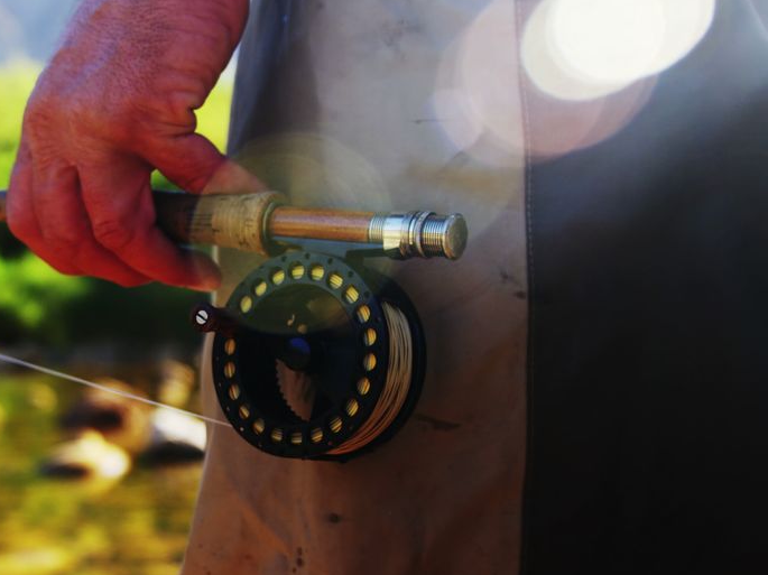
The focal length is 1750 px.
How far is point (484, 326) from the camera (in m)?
0.767
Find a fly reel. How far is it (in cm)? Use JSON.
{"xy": [314, 358], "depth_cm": 76.1}
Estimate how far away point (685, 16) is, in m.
0.771
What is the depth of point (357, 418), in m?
0.741
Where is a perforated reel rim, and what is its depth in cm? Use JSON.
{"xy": [258, 363], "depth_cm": 77.8}
